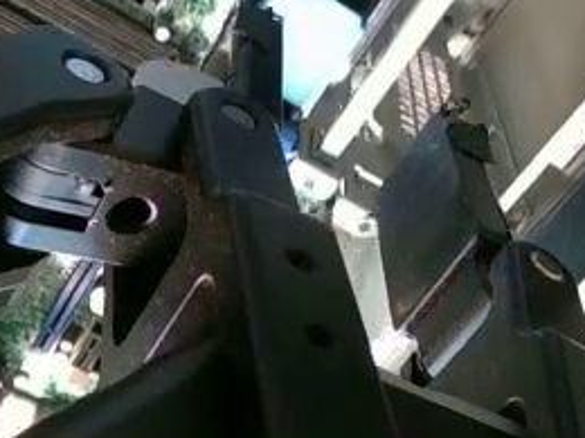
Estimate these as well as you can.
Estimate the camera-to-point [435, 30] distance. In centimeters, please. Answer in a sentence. The range from the camera to point [435, 30] is 34.7 centimetres.
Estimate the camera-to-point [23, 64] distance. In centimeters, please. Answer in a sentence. The range from the camera to point [23, 64] is 10.1 centimetres.
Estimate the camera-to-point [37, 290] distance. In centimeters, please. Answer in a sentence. The range from the camera to point [37, 290] is 42.2 centimetres.
